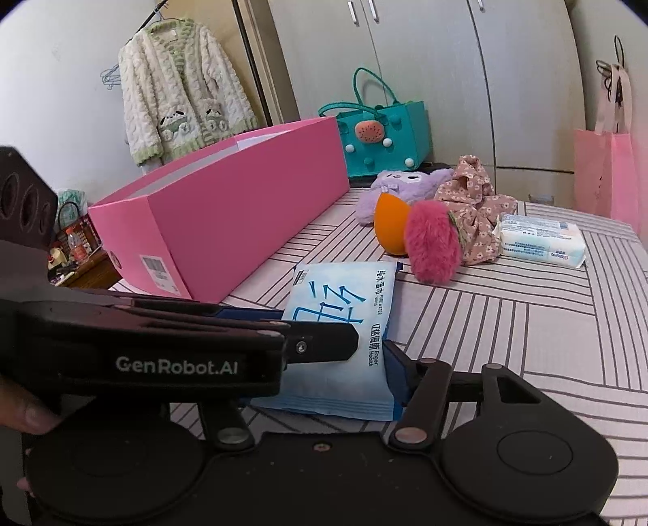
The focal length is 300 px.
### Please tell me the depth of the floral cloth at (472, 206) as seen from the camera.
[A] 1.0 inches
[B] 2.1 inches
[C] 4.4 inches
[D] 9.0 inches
D

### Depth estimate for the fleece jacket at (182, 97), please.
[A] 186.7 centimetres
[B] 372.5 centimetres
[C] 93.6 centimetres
C

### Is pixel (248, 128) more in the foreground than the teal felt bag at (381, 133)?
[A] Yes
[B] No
B

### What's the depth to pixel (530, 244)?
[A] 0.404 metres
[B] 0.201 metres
B

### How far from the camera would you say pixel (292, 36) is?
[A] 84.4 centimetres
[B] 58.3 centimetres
A

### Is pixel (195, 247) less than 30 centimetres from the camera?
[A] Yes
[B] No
A

